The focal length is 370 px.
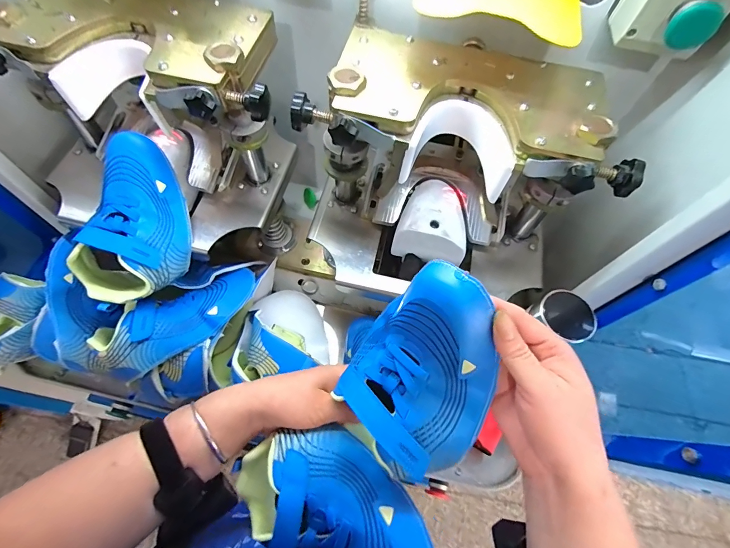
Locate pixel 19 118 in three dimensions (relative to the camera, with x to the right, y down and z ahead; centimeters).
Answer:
(-44.9, -20.2, 47.5)

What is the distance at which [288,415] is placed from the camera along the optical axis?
1.134 ft

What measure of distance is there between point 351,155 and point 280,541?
0.391 m

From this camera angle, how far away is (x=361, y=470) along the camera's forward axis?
32.8 cm

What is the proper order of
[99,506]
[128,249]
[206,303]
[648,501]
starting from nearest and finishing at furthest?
[99,506] → [128,249] → [206,303] → [648,501]

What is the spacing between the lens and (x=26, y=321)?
0.494 meters

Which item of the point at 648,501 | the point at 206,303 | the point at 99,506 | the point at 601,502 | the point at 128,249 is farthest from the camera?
the point at 648,501

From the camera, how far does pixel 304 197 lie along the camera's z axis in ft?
2.377

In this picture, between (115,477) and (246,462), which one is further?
(246,462)

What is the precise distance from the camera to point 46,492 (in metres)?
0.283

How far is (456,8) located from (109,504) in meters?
0.508

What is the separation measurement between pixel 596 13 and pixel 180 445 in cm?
60.9

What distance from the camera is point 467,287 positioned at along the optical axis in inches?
10.44

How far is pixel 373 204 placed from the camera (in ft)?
1.630

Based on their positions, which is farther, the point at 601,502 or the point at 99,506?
the point at 99,506

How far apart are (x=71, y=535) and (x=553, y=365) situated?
1.222 feet

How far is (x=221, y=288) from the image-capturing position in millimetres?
515

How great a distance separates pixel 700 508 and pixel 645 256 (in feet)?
5.033

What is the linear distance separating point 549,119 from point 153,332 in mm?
512

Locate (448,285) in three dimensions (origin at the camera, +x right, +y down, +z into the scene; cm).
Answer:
(6.2, 0.9, 27.2)

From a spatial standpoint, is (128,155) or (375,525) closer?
(375,525)

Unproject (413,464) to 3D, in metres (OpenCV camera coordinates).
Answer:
(0.038, 0.150, 0.288)

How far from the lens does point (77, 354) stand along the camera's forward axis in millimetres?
495
